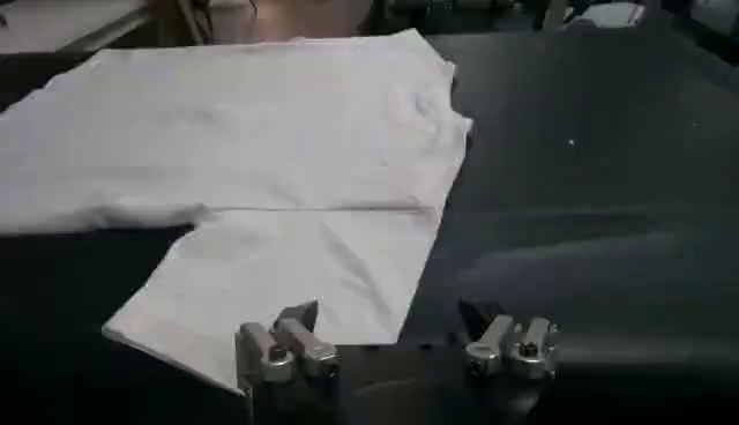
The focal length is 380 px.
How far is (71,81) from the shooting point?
599 mm

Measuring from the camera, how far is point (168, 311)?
0.837 feet

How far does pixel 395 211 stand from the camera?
0.325 m

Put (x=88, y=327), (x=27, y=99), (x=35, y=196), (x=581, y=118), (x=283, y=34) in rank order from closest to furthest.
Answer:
(x=88, y=327) < (x=35, y=196) < (x=581, y=118) < (x=27, y=99) < (x=283, y=34)

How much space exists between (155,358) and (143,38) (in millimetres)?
1203

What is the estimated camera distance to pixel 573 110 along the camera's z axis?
1.512 ft

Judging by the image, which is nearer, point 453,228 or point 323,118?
point 453,228

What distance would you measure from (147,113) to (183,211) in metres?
0.250

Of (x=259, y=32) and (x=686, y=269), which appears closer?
(x=686, y=269)

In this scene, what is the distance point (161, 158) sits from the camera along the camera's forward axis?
0.410 m

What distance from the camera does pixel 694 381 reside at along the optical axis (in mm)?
212

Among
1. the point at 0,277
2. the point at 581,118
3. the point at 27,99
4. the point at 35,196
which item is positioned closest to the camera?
the point at 0,277

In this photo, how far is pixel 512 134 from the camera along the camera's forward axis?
1.394ft

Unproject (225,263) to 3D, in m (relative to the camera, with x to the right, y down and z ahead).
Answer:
(-0.112, 0.035, 0.288)

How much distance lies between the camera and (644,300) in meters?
0.253

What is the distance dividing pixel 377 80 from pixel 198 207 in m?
0.315

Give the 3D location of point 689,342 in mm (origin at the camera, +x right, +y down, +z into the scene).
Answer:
(196, 77, 230)

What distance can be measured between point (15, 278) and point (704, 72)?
2.705ft

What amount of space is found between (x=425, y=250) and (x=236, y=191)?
18.7 centimetres

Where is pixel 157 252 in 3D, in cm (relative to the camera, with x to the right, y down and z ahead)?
(-17.7, 2.8, 30.8)

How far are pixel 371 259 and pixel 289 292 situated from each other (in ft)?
0.210

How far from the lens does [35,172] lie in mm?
402

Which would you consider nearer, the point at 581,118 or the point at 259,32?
the point at 581,118
